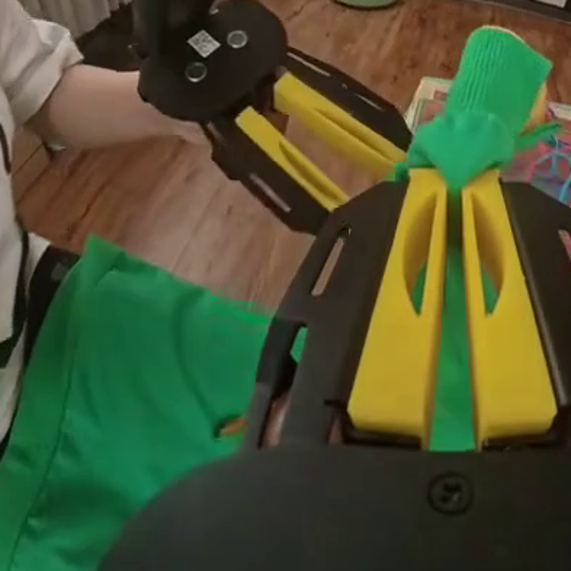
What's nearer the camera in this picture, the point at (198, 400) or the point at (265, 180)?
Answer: the point at (265, 180)
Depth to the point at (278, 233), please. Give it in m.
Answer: 1.273 m
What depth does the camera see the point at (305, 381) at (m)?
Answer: 0.073 m
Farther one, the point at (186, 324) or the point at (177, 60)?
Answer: the point at (186, 324)
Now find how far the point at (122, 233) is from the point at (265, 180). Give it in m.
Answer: 1.315 m
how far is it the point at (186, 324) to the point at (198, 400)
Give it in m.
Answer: 0.080 m
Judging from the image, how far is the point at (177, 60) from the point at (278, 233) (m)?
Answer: 1.090 m
